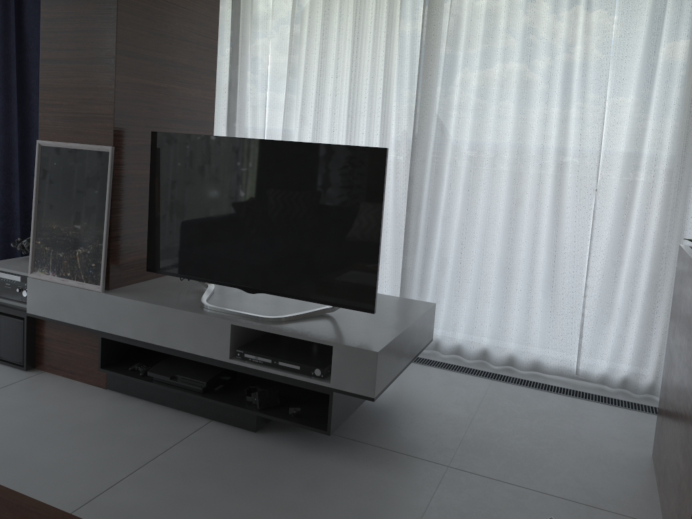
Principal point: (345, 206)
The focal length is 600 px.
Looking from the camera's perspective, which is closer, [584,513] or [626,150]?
[584,513]

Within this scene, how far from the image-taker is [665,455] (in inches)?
91.1

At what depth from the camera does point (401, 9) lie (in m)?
3.75

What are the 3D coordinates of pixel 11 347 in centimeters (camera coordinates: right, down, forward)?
(-176, 74, 314)

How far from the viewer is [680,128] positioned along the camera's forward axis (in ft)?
10.5

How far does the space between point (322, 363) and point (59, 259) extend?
1482 millimetres

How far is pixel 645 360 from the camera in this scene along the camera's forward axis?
3313mm

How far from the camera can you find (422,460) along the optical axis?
2.50m

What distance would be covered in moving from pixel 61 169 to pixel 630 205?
3.00 metres

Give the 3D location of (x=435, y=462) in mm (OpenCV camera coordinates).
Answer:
(374, 1071, 2494)

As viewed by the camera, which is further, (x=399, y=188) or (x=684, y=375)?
(x=399, y=188)

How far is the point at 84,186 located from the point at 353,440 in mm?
1751

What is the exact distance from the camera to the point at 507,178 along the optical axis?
3598 millimetres

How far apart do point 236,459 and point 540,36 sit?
2764 mm

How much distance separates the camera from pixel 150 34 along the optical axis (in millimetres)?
2990

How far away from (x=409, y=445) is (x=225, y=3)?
3.25 metres

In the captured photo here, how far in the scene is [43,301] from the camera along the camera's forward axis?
3.02 metres

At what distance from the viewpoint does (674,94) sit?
3.23 metres

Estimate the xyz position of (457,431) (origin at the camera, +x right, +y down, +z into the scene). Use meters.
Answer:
(0.52, 1.05, 2.79)

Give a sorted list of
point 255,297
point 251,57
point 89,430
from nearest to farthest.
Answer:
point 89,430 < point 255,297 < point 251,57

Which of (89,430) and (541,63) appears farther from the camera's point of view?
(541,63)

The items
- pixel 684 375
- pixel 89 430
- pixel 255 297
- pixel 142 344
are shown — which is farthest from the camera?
pixel 255 297

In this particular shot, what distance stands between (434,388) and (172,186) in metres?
1.76
